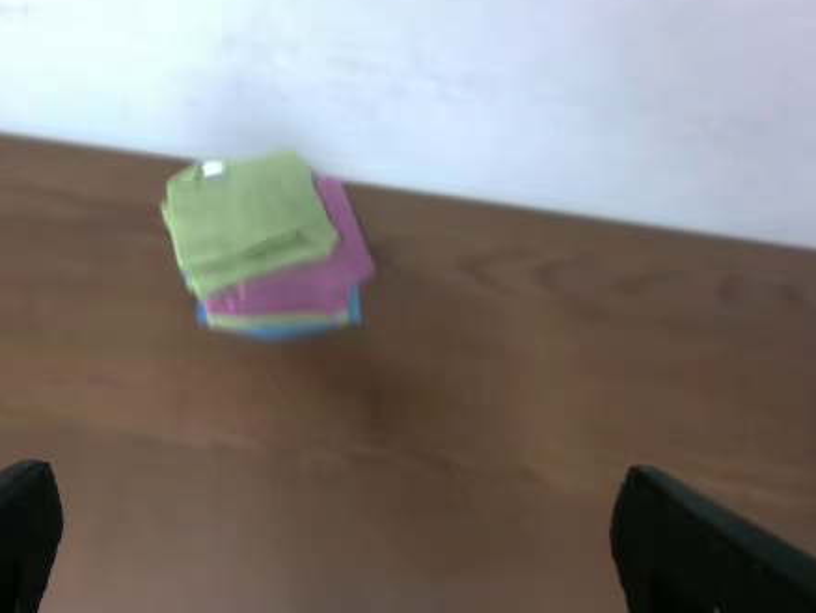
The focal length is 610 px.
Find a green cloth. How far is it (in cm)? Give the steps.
Location: (244, 215)
Endpoints: (172, 239), (316, 193)
Size in the image = √((316 − 172)² + (239 − 193)²) = 151 px
Physical size ≈ 14.3 cm
Depth = focal length × physical size / size in the image = 610 × 14.3 / 151 = 57.8 cm
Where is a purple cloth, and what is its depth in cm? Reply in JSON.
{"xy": [308, 287], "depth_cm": 58.6}
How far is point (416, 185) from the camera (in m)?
0.802
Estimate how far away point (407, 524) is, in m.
0.562
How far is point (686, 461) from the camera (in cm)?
62.7
